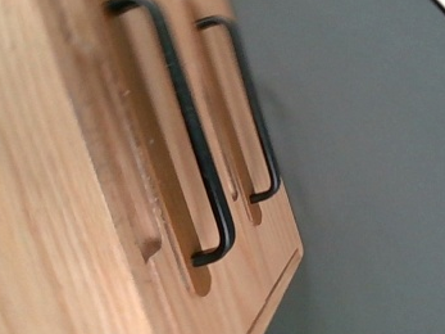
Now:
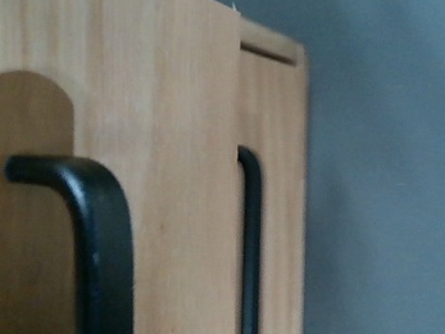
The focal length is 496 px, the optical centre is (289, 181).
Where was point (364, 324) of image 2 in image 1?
[311, 138]
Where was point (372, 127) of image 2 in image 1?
[275, 6]
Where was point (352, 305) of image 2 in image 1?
[299, 129]
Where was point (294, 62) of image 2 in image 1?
out of view
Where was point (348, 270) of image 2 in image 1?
[289, 107]
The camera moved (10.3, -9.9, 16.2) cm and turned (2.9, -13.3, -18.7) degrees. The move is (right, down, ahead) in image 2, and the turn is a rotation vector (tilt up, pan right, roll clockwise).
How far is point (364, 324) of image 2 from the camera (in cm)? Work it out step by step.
Same point in image 1: (311, 138)
Lens distortion: small
Corrected for the turn = (311, 138) rotated by (-2.9, 13.3, 18.7) degrees = (437, 190)
Shift in y = 190 − 324 = -134 px
Pixels from centre = 190 − 181 = 9 px
Depth = (focal length × move down − pixels from centre × move ahead) / shift = (496 × (-9.9) − 9 × 16.2) / (-134) = (-4910.4 − 145.8) / (-134) = -5056.2 / (-134) = 37.7 cm
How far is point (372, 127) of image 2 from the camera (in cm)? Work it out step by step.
Same point in image 1: (275, 6)
Lens distortion: small
Corrected for the turn = (275, 6) rotated by (-2.9, 13.3, 18.7) degrees = (443, 52)
Shift in y = 52 − 127 = -75 px
Pixels from centre = 52 − 181 = -129 px
Depth = (focal length × move down − pixels from centre × move ahead) / shift = (496 × (-9.9) − (-129) × 16.2) / (-75) = (-4910.4 − (-2089.8)) / (-75) = -2820.6 / (-75) = 37.6 cm
